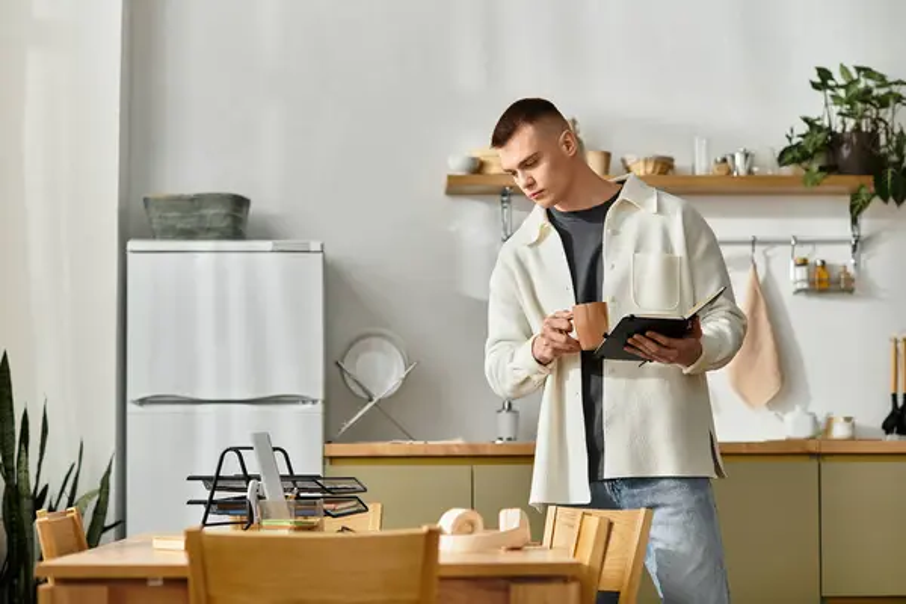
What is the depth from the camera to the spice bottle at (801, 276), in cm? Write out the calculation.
Edges: (801, 256), (801, 292)
True span across the view ≈ 14.4 cm
Apparent span = 292 - 256 = 36 px
Focal length ≈ 1380 px
Distance = focal length × true span / apparent span = 1380 × 14.4 / 36 = 552.0 cm
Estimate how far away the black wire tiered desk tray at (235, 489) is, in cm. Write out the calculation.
Edges: (186, 504), (365, 504)
True span across the view ≈ 37.2 cm
Apparent span = 365 - 186 = 179 px
Distance = focal length × true span / apparent span = 1380 × 37.2 / 179 = 286.8 cm
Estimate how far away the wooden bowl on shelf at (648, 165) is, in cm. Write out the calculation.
Edges: (624, 167), (674, 164)
True span across the view ≈ 20.1 cm
Apparent span = √((674 - 624)² + (167 - 164)²) = 50 px
Distance = focal length × true span / apparent span = 1380 × 20.1 / 50 = 554.8 cm
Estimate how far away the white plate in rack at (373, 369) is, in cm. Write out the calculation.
Edges: (347, 387), (399, 342)
True span across the view ≈ 27.7 cm
Apparent span = √((399 - 347)² + (387 - 342)²) = 69 px
Distance = focal length × true span / apparent span = 1380 × 27.7 / 69 = 554.0 cm
